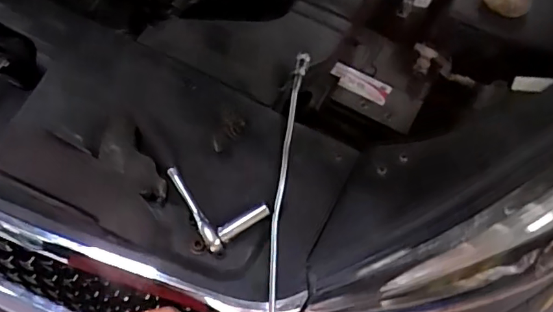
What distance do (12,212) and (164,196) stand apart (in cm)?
17.4

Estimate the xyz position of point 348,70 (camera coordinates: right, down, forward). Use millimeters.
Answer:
(112, -133, 774)

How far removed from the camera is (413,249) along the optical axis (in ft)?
1.84

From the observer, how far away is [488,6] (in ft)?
2.42

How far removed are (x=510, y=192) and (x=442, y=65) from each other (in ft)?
0.85

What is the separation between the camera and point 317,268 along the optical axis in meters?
0.57

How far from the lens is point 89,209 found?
0.60 meters

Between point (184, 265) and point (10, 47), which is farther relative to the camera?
point (10, 47)

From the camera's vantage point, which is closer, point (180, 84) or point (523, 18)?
point (180, 84)

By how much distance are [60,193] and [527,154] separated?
1.810 feet

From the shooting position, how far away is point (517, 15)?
0.74 m

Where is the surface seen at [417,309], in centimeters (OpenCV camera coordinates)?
(17.7, 19.3, 62.7)

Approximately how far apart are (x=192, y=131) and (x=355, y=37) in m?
0.32

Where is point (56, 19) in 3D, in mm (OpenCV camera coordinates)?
(-322, -199, 727)

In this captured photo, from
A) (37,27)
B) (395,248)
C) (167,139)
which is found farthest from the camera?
(37,27)

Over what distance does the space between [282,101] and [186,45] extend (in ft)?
0.55

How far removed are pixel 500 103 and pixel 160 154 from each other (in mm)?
441

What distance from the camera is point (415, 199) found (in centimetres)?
57.6

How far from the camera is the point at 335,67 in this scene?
0.76 m

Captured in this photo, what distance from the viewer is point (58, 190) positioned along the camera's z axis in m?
0.60

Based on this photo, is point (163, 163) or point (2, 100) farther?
point (2, 100)

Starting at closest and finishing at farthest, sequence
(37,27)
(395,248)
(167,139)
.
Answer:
(395,248)
(167,139)
(37,27)

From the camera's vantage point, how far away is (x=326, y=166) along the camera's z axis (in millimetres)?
595
